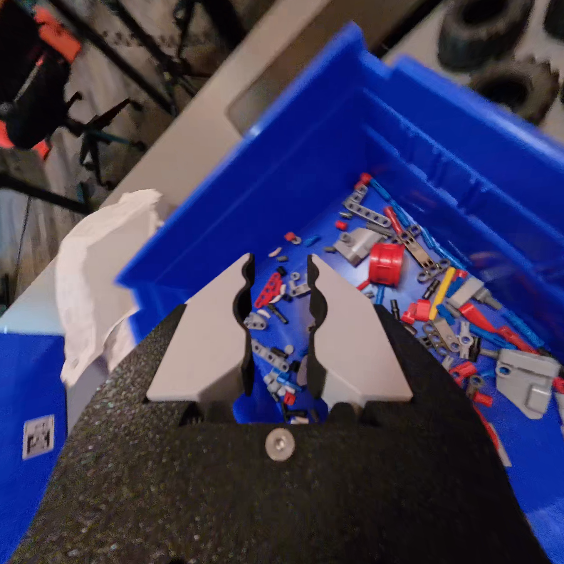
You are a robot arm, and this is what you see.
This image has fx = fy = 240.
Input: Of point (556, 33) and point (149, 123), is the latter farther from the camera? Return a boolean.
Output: True
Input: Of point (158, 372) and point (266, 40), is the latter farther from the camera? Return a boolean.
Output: True
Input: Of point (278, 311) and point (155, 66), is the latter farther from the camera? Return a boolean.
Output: True
